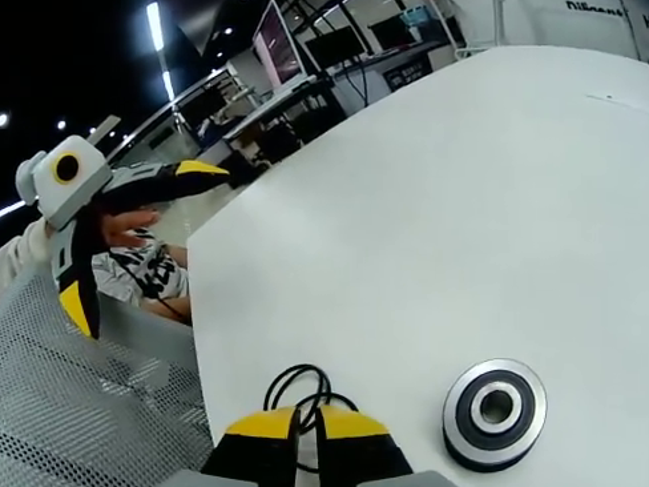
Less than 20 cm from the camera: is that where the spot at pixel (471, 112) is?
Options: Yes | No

No

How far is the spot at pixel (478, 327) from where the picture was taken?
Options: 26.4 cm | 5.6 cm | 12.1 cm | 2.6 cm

12.1 cm

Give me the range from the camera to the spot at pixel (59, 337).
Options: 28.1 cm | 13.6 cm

13.6 cm

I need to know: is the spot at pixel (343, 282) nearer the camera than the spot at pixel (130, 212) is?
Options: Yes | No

Yes

